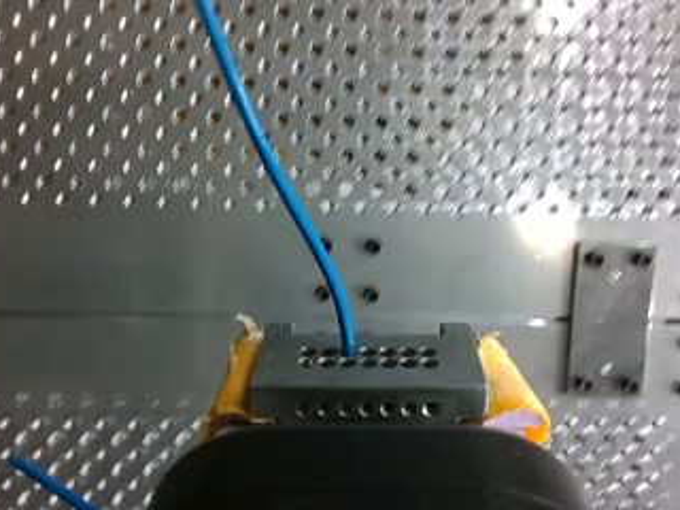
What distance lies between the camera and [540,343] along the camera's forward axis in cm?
41.0

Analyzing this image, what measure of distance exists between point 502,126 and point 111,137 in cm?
23.5

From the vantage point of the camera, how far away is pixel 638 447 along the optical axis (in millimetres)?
421

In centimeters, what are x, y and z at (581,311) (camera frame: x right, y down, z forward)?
(15.4, 3.6, 40.4)

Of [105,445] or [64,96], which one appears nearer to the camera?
[64,96]

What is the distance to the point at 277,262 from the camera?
0.40 meters

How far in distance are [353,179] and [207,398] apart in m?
0.17

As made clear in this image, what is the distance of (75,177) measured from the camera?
39.0 cm

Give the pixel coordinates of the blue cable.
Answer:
[270, 168]

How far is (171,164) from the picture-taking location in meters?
0.39

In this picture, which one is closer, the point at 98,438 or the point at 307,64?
the point at 307,64

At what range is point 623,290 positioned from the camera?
40.2cm

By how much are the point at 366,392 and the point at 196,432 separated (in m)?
0.34

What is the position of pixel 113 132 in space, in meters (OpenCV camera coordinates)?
(-0.134, -0.072, 0.387)

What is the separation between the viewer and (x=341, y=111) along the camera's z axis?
388 mm

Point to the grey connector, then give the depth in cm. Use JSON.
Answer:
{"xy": [368, 385], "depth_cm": 10.6}

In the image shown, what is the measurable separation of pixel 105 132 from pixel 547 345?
0.997ft

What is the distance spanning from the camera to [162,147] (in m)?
0.39
